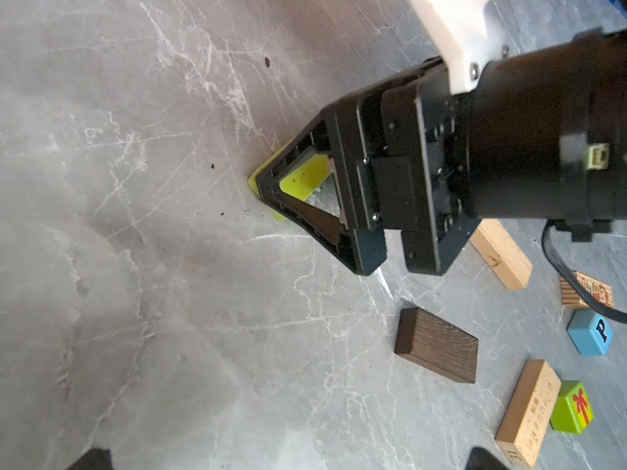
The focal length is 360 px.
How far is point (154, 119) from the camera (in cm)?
19.5
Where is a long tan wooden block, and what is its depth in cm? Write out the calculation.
Location: (528, 414)
Endpoints: (509, 405), (550, 419)
Apparent size = sqrt((550 - 509)**2 + (419 - 405)**2) = 43 px
Real size ~ 3.1 cm
Depth = focal length * real size / apparent size = 360 * 3.1 / 43 = 26.0 cm
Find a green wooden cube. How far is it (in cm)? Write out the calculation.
Location: (571, 407)
Endpoints: (567, 433), (582, 383)
Apparent size = sqrt((582 - 567)**2 + (433 - 383)**2) = 52 px
Real size ~ 3.9 cm
Depth = focal length * real size / apparent size = 360 * 3.9 / 52 = 27.0 cm
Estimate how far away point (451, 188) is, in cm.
13.8
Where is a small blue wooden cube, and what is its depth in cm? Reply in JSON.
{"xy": [589, 331], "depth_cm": 31.7}
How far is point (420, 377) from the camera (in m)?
0.242
